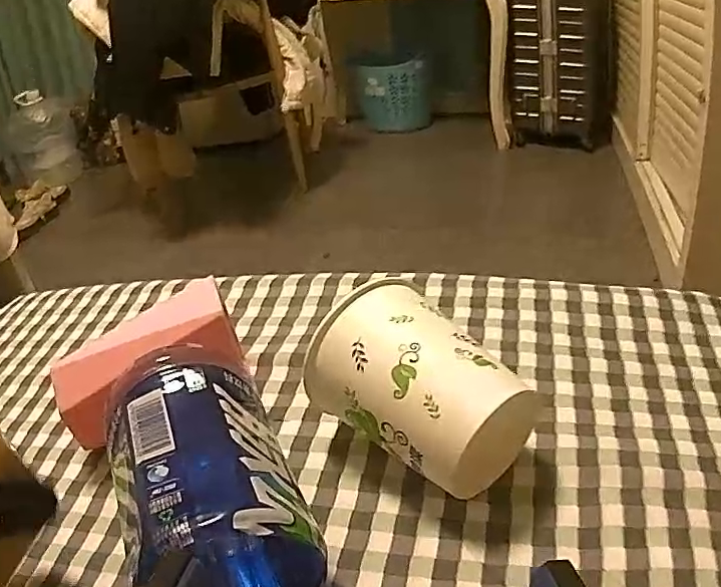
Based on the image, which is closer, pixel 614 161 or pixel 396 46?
pixel 614 161

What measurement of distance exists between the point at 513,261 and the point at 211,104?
136.1 centimetres

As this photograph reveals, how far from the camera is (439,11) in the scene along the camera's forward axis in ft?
7.24

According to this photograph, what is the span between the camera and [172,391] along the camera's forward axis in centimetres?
22.2

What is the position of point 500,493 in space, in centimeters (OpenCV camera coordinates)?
(5.8, 8.1, 24.0)

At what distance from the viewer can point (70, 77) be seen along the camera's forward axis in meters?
2.88

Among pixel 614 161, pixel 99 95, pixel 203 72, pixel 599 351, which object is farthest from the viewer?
pixel 614 161

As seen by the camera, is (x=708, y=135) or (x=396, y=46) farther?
(x=396, y=46)

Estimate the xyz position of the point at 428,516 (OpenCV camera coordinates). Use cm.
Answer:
(2.8, 8.9, 23.6)

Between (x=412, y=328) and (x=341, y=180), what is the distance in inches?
70.77

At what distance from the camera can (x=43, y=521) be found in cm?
17.4

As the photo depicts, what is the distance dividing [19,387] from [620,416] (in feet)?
1.17

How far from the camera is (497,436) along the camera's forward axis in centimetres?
22.4

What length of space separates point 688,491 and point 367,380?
5.61 inches

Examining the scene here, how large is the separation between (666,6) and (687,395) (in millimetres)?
1433

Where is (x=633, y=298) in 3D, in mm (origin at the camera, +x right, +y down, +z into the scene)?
(161, -2, 343)

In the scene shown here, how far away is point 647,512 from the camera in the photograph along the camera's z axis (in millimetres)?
219

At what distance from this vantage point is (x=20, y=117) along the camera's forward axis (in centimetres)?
229.6

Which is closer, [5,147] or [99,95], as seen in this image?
[99,95]

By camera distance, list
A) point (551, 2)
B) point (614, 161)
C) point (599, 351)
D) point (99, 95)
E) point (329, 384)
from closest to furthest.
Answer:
point (329, 384) < point (599, 351) < point (99, 95) < point (551, 2) < point (614, 161)

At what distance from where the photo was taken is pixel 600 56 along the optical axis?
6.224ft

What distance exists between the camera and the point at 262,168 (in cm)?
218.4

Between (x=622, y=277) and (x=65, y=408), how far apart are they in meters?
1.29
